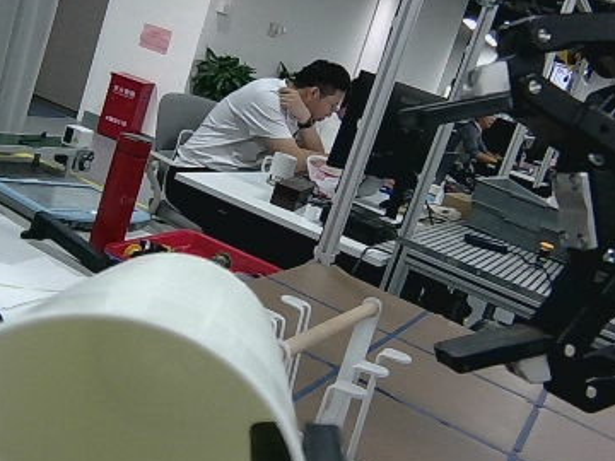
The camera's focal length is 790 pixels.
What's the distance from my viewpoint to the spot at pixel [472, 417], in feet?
That's 3.5 feet.
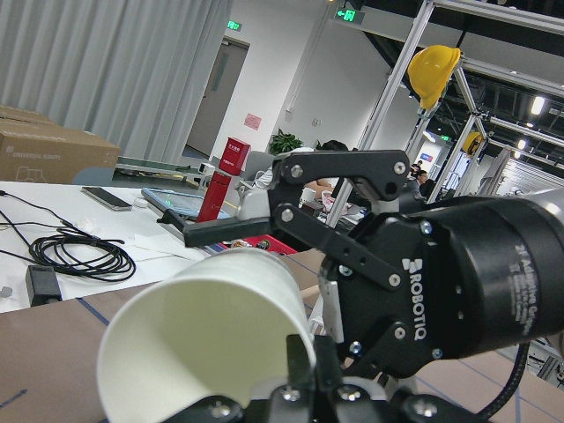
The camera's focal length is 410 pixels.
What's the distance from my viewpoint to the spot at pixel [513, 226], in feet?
That's 0.6 feet.
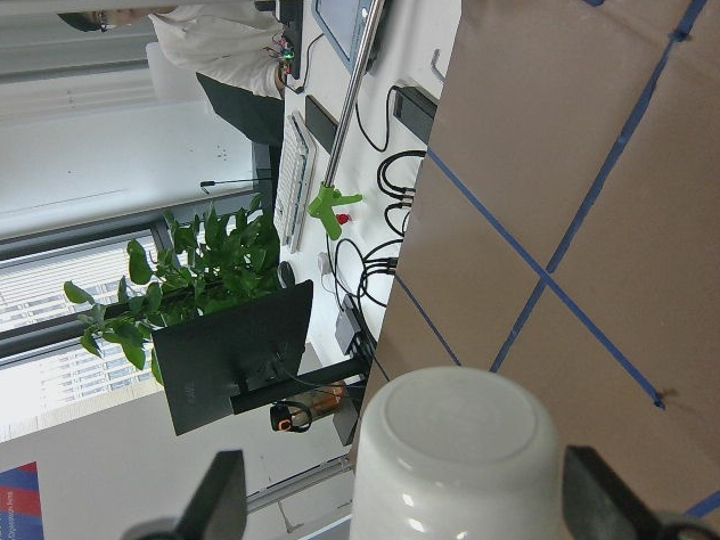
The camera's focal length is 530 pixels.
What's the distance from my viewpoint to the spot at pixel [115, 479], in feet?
That's 7.6 feet.
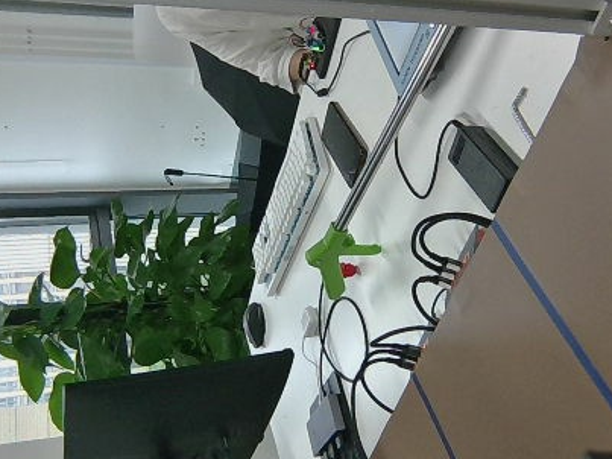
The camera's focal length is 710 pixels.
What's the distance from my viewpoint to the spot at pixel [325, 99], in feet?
That's 4.0 feet.
